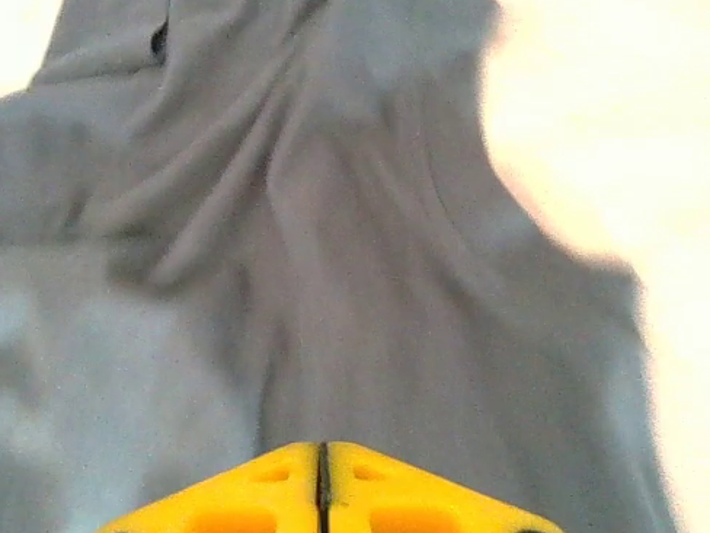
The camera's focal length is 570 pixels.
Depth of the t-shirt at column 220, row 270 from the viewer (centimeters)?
Judging by eye, the t-shirt at column 220, row 270 is 28.7 cm from the camera.
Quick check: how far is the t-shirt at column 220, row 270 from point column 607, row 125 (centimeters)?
Going straight from the t-shirt at column 220, row 270 to point column 607, row 125 covers 18.6 cm.
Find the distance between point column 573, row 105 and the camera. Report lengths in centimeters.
Relative to the camera, point column 573, row 105 sits at a depth of 23.6 cm.
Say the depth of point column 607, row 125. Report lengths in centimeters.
The camera is separated from point column 607, row 125 by 23.2 cm.
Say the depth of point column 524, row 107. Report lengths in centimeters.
In camera coordinates, point column 524, row 107 has a depth of 24.2 cm.
